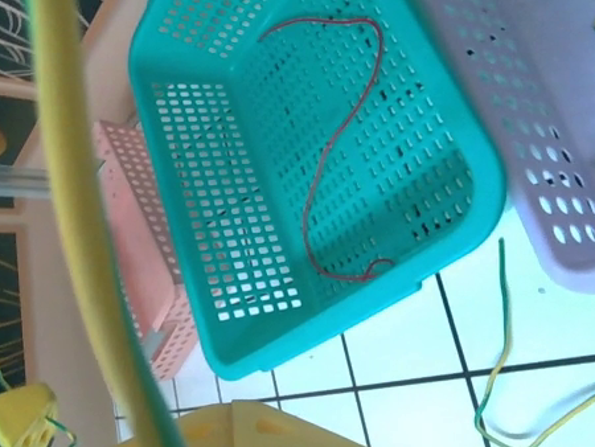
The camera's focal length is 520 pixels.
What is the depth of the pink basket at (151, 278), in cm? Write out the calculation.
Actual span ≈ 31.7 cm
Opposite edges: (109, 123), (177, 372)
Span in the image = √((177 - 109)² + (372 - 123)²) = 258 px
Depth = focal length · actual span / span in the image = 520 · 31.7 / 258 = 63.9 cm
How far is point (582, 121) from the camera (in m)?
0.283
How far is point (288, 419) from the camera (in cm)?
8.1
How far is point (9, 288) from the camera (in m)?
0.872
